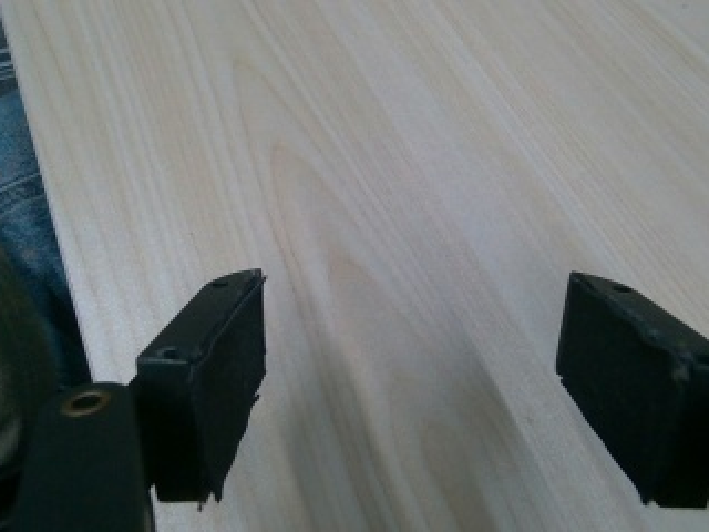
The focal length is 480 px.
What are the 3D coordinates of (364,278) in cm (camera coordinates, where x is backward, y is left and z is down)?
(-13.5, -0.3, 0.3)

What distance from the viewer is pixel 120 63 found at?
167mm

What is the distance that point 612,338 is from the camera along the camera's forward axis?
0.079 metres

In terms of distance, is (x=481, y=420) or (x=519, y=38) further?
(x=519, y=38)

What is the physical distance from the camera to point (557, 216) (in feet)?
0.475

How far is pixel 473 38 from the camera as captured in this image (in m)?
0.176

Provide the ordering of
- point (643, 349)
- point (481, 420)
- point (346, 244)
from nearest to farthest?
point (643, 349), point (481, 420), point (346, 244)

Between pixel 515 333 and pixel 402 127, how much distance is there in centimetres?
7.5

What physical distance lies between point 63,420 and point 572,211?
0.139 metres

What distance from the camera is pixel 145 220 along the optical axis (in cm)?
14.2

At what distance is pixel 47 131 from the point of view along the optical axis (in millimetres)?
154

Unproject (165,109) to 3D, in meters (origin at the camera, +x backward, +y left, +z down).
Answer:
(-0.159, 0.062, -0.051)

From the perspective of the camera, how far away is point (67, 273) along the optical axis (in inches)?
5.32

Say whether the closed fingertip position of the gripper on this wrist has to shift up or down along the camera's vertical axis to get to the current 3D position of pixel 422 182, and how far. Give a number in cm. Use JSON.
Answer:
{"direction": "up", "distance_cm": 3.2}

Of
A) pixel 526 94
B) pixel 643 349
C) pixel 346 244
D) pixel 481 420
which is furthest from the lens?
pixel 526 94

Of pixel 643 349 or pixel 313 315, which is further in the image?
pixel 313 315

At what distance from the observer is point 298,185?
14.8 centimetres

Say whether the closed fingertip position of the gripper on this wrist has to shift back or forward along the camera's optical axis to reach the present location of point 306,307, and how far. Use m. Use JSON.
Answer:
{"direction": "forward", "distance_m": 0.019}

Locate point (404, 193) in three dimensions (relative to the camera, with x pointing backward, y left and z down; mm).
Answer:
(-147, -15, -22)

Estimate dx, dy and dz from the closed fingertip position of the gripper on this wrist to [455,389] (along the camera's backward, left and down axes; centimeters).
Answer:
(-1.0, -1.5, 2.5)

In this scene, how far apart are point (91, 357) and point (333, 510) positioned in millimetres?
72

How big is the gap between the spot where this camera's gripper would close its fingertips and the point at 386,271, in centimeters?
2.5

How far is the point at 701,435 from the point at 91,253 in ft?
0.474

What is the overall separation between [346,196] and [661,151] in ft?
0.346

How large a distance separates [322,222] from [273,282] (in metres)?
0.023

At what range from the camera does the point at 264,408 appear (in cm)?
12.0
